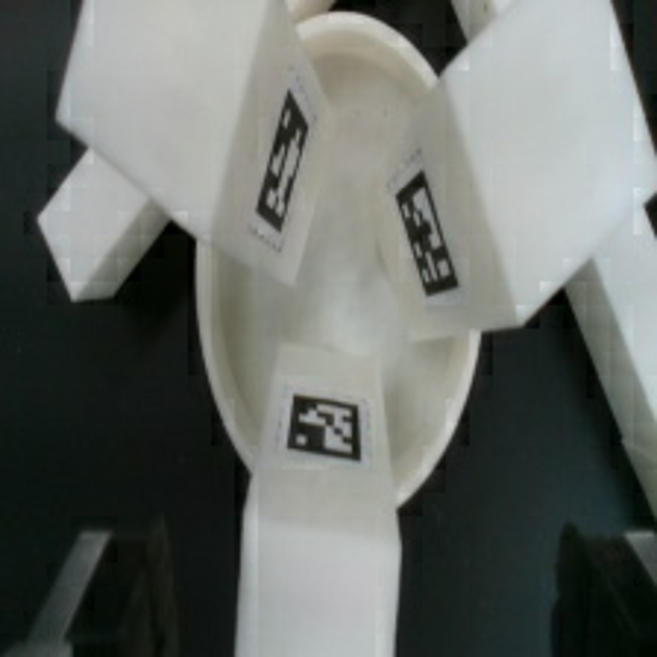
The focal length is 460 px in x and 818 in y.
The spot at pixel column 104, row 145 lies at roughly 0.094 m from the camera.
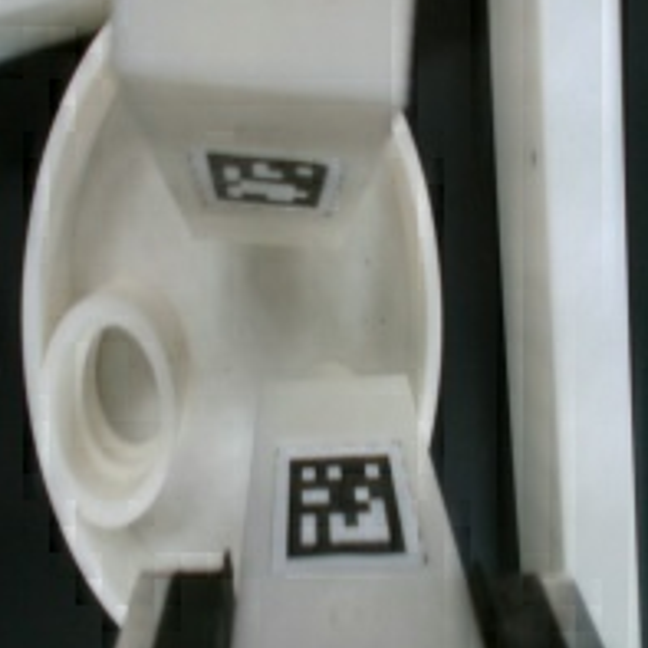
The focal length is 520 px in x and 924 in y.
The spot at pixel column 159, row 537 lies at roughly 0.152 m from the camera.
